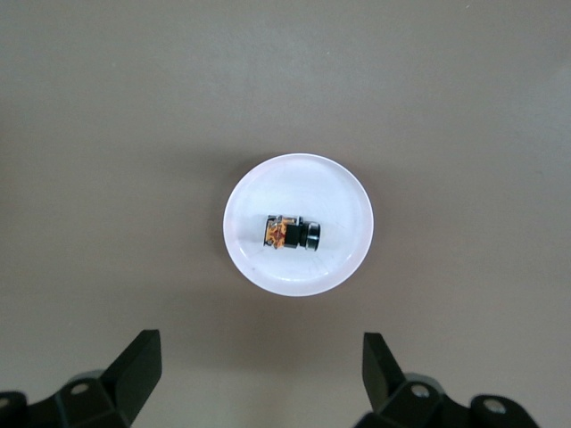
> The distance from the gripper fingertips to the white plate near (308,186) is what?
0.285 meters
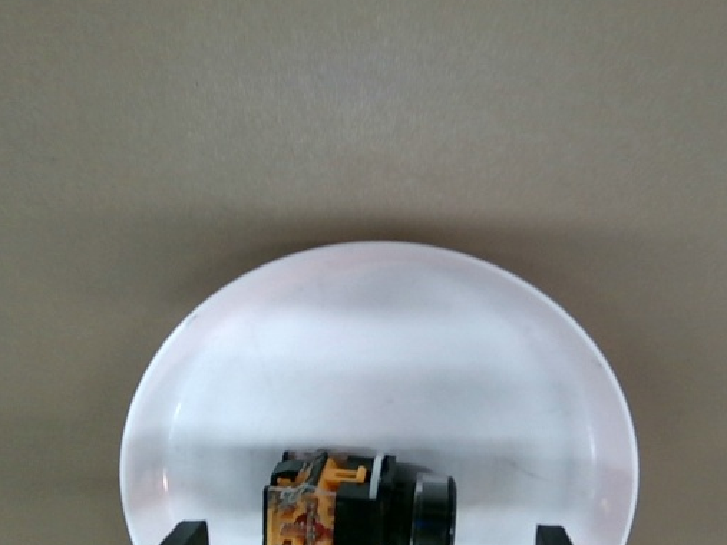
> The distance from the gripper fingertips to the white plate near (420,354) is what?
0.068 meters
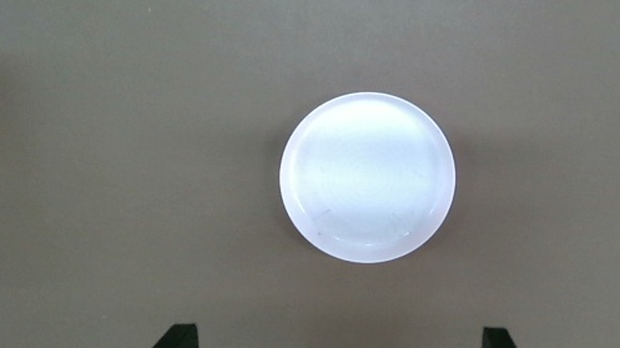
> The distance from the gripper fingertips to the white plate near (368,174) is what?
0.365 meters
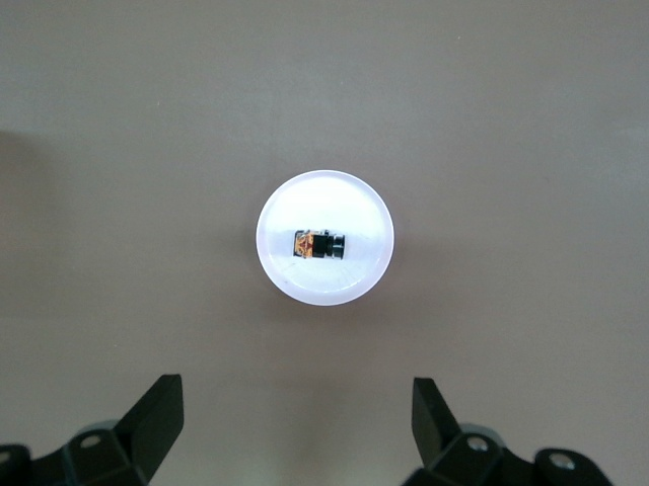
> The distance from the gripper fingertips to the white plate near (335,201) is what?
0.392 meters
